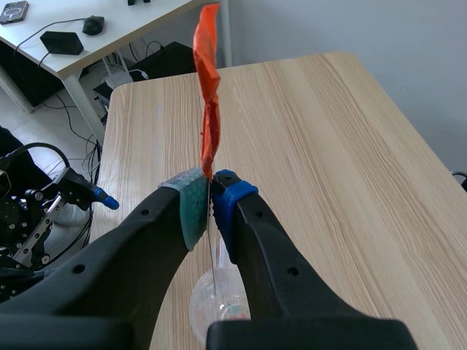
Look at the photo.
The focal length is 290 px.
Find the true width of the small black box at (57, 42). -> 6.1 centimeters
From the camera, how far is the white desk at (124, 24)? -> 92.8 centimeters
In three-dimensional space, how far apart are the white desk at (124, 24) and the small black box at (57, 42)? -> 21.9 centimeters
